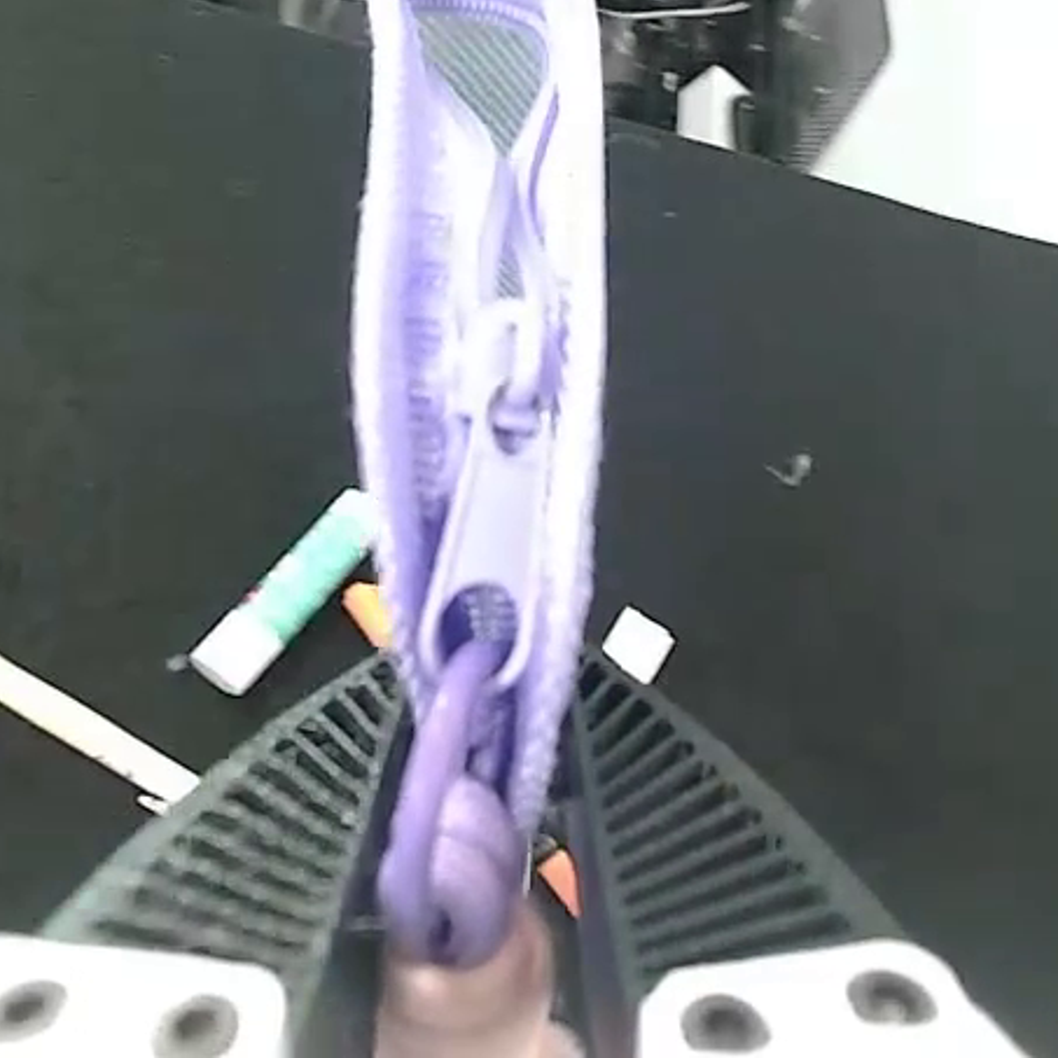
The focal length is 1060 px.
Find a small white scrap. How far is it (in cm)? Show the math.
Pixel: (636, 643)
Endpoints: (612, 628), (665, 663)
Size in the image = √((665 − 612)² + (663 − 628)²) = 64 px
Real size ≈ 2.4 cm
Distance = focal length × real size ÷ size in the image = 1060 × 2.4 ÷ 64 = 39.8 cm
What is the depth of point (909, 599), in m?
0.43
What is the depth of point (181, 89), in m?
0.46
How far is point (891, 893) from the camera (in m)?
0.38
